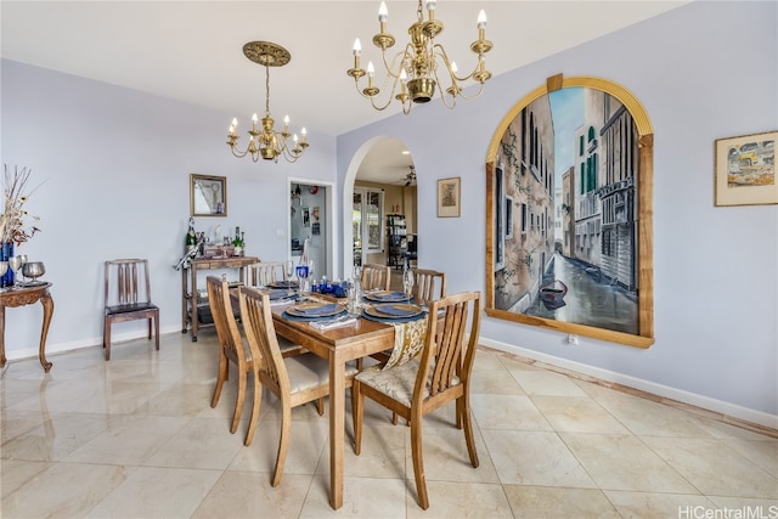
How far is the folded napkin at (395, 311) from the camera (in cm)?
202.1
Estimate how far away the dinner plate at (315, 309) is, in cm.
200.9
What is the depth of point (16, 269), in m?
2.884
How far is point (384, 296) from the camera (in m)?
2.363
